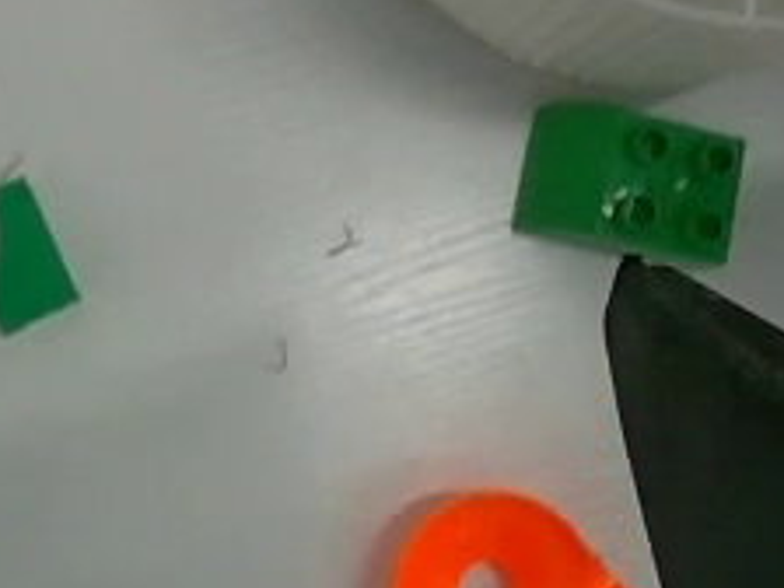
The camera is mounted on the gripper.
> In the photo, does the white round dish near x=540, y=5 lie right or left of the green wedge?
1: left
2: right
2
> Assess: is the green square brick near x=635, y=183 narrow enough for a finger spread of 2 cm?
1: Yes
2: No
2
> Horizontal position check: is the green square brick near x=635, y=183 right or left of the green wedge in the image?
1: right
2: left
1
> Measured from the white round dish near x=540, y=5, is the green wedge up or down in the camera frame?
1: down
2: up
1
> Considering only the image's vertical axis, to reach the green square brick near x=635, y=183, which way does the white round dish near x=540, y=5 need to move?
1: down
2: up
1
